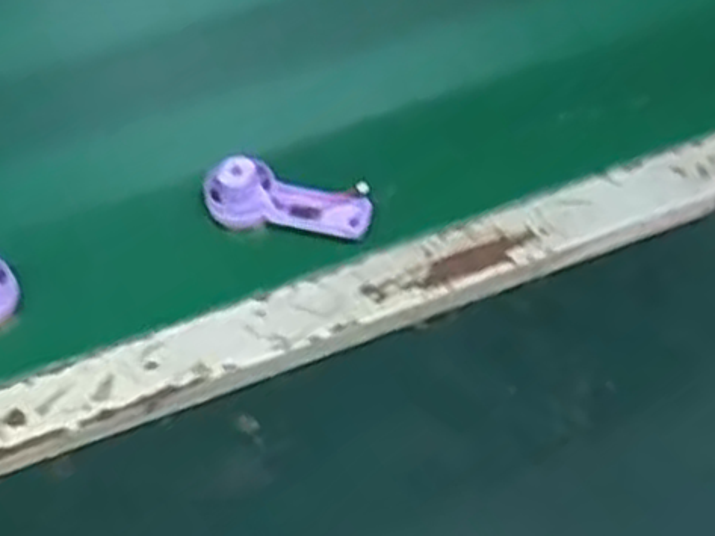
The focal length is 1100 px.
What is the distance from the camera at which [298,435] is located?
0.53 m

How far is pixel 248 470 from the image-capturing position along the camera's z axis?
1.709 feet

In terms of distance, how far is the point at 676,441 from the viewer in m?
0.52

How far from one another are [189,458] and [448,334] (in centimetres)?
14.1

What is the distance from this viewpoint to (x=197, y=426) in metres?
0.54

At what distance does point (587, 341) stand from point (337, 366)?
0.13 meters

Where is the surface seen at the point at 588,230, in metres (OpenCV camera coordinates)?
(0.128, -0.021, 0.599)

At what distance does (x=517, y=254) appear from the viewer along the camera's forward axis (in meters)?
0.59

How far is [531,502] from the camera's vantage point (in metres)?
0.50

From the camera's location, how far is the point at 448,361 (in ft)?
1.79

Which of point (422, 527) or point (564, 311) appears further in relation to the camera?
point (564, 311)

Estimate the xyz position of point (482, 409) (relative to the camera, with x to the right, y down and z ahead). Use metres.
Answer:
(0.061, 0.069, 0.530)

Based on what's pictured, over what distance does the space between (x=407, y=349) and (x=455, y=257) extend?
64mm

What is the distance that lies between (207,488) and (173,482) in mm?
17

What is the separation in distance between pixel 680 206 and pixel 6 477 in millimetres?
380

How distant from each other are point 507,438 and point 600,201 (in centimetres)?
16.2

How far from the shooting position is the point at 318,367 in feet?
1.81

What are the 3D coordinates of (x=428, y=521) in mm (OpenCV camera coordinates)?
(32, 114, 495)

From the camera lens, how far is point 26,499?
0.52 metres
